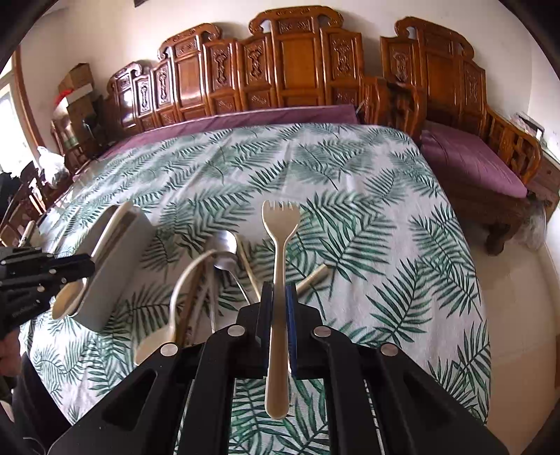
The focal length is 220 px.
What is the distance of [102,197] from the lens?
463 mm

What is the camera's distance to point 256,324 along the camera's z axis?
3.52 inches

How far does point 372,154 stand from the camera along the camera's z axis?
0.405m

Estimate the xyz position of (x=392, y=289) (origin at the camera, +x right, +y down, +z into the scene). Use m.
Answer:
(0.127, 0.059, 0.213)

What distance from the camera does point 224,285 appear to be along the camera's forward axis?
24.6cm

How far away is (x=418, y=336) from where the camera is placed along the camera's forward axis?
0.173 m

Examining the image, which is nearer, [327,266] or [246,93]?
[327,266]

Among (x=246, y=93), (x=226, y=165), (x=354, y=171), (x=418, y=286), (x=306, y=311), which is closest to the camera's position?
(x=306, y=311)

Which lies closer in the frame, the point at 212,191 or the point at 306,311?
the point at 306,311

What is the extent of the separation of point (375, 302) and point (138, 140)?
5.382ft

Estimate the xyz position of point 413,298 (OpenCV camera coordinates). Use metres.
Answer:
(0.152, 0.069, 0.201)

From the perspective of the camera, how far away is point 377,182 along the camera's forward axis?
0.339 metres

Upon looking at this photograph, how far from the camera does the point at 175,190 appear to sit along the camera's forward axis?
0.399 metres

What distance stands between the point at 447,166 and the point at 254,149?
0.628m

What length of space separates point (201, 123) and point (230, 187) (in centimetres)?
96.8

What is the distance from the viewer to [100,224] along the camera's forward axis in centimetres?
29.7

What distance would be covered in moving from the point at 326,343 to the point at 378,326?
15.1 cm

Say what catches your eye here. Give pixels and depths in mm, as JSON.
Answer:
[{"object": "cream fork", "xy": [280, 266], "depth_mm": 136}]
